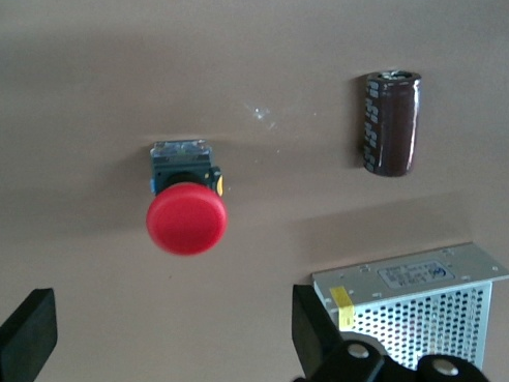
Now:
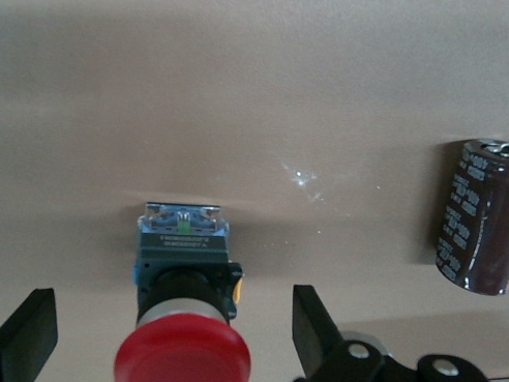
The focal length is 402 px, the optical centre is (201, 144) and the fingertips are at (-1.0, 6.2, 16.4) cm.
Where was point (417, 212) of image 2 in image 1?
[346, 129]
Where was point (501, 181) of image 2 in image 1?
[388, 95]
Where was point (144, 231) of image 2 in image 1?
[155, 156]
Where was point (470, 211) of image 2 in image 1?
[375, 120]
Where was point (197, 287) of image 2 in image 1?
[191, 178]
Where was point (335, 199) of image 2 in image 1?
[286, 125]
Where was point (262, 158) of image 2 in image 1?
[230, 102]
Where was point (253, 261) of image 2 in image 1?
[235, 178]
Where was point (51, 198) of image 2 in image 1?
[89, 146]
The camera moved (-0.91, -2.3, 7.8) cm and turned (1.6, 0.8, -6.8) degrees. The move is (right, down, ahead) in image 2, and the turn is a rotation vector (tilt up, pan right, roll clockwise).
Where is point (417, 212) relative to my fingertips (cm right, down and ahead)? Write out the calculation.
Match in image 1: (346, 129)
Lens distortion: small
Without the rotation = (346, 129) rotated by (-1.6, -0.8, 6.8) degrees = (340, 157)
Parallax in x = 340 - 417 = -77 px
Pixels from centre = 340 - 201 = 139 px
Depth = (focal length * move right - pixels from centre * move ahead) / parallax = (402 * (-0.91) - 139 * 7.8) / (-77) = (-365.82 - 1084.2) / (-77) = -1450.02 / (-77) = 18.8 cm
Right of the camera = (x - centre x) * depth / focal length = (417 - 201) * 18.8 / 402 = 10.1 cm
Down from the camera = (y - centre y) * depth / focal length = (212 - 144) * 18.8 / 402 = 3.2 cm
From the fingertips = (right, down, depth) - fingertips = (10.1, 3.2, 18.8) - (-1.0, 6.2, 16.4) = (11.1, -3.0, 2.4) cm
Is that point where the fingertips would close? no
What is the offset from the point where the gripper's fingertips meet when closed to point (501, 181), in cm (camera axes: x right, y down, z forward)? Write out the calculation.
Match in image 1: (388, 95)
Lens distortion: small
Without the rotation = (388, 95) rotated by (-1.6, -0.8, 6.8) degrees = (385, 129)
Parallax in x = 385 - 501 = -116 px
Pixels from centre = 385 - 201 = 184 px
Depth = (focal length * move right - pixels from centre * move ahead) / parallax = (402 * (-0.91) - 184 * 7.8) / (-116) = (-365.82 - 1435.2) / (-116) = -1801.02 / (-116) = 15.5 cm
Right of the camera: about 11.7 cm
Down from the camera: about 1.5 cm
From the fingertips = (right, down, depth) - fingertips = (11.7, 1.5, 15.5) - (-1.0, 6.2, 16.4) = (12.7, -4.7, -0.9) cm
Is that point where the fingertips would close? no
